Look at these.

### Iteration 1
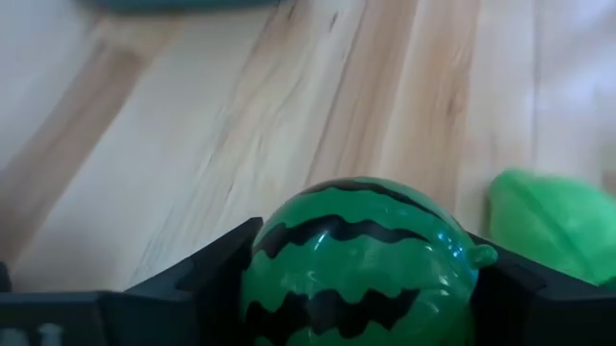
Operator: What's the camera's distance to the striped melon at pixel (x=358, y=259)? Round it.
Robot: Depth: 6cm.
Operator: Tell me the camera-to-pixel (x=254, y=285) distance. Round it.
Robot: Close to 7cm.
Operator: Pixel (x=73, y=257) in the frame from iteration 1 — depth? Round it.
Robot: Roughly 13cm.
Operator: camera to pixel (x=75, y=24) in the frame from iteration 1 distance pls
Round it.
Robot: Its depth is about 17cm.

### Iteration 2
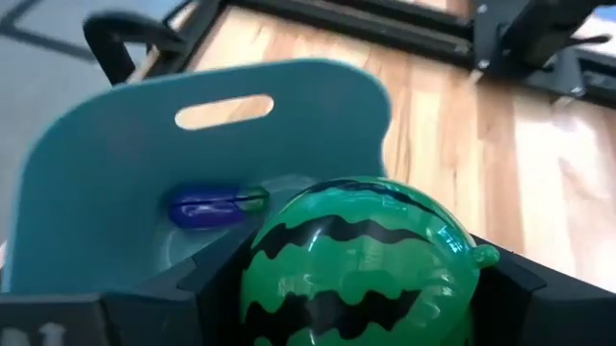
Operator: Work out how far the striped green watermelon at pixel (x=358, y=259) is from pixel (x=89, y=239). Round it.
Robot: 16cm
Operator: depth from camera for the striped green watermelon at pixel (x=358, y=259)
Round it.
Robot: 6cm from the camera.
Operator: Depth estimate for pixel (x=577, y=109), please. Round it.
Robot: The depth is 37cm.

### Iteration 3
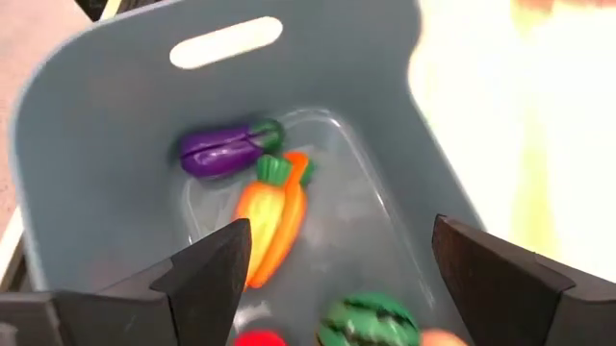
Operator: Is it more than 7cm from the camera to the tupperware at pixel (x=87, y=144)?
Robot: yes
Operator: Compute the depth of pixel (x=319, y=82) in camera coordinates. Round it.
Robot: About 22cm from the camera.
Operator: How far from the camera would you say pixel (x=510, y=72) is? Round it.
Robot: 28cm.
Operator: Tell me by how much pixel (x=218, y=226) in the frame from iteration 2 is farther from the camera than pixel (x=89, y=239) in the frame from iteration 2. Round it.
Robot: I'd say 7cm.

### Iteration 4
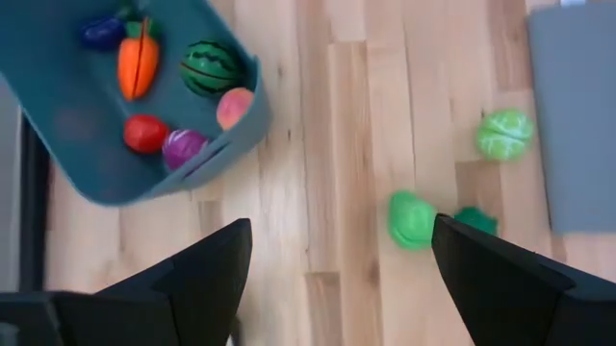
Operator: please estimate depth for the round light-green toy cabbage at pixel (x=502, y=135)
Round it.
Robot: Depth: 30cm.
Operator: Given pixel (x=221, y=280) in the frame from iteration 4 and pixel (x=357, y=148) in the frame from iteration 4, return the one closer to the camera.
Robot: pixel (x=221, y=280) in the frame from iteration 4
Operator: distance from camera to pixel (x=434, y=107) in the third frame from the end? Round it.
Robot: I'd say 34cm.
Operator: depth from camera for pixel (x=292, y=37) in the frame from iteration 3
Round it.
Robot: Pixel (x=292, y=37) in the frame from iteration 3 sits about 18cm away.
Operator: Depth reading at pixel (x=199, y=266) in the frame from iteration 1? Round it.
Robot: It's 7cm away.
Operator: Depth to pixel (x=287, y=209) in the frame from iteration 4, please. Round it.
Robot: I'd say 36cm.
